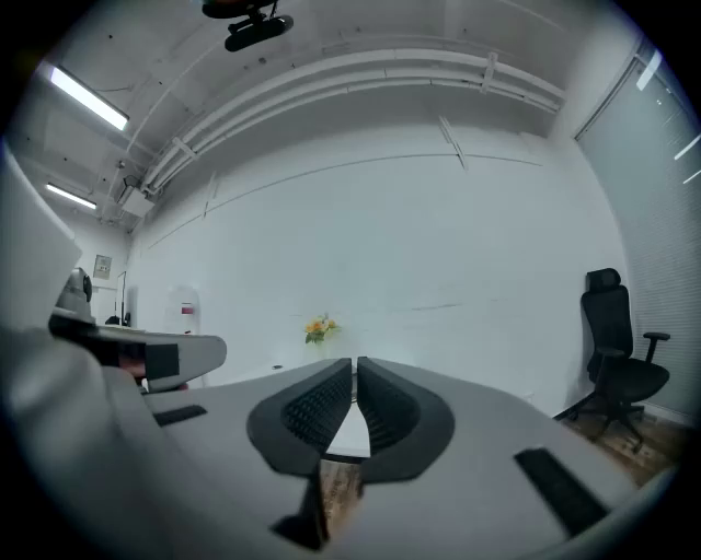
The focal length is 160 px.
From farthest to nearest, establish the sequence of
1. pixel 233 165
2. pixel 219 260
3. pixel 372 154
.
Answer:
pixel 233 165 → pixel 219 260 → pixel 372 154

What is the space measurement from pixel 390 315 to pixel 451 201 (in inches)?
31.79

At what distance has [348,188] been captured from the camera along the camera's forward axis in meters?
1.053

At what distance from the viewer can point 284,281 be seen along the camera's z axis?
103.7 centimetres

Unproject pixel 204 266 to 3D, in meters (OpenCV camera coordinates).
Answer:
(-1.404, -0.113, 1.241)

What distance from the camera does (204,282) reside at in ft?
3.973

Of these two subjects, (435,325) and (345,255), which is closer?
(435,325)

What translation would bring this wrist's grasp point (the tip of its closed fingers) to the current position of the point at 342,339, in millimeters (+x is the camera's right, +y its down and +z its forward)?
(-61, 297, 805)

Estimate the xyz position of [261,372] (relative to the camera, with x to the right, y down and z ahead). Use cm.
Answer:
(-49.9, 50.6, 75.2)

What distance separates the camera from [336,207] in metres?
1.046

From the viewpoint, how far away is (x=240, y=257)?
3.776 feet

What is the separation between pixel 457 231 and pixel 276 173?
1470mm

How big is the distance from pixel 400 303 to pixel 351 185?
0.843 meters

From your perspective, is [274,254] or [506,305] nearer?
[506,305]

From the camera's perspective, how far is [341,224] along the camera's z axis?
102.0cm

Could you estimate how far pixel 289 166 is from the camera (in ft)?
3.941

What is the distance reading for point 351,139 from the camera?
44.70 inches

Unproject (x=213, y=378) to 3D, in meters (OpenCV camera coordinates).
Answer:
(-1.238, 0.885, 1.058)

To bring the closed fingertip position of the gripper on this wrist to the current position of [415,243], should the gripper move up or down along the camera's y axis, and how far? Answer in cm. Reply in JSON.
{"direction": "up", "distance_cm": 25.6}

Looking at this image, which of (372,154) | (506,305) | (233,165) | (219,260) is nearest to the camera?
(506,305)

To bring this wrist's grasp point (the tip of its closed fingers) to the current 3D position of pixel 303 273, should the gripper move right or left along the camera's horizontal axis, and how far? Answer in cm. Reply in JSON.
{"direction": "left", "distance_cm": 30.9}

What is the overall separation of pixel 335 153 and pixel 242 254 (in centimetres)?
108.4

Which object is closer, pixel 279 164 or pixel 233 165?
pixel 279 164

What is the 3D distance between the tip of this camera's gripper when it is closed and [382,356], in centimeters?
85.5

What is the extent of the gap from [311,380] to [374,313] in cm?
84.5

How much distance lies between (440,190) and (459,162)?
0.341 meters

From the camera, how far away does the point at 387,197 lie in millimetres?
992
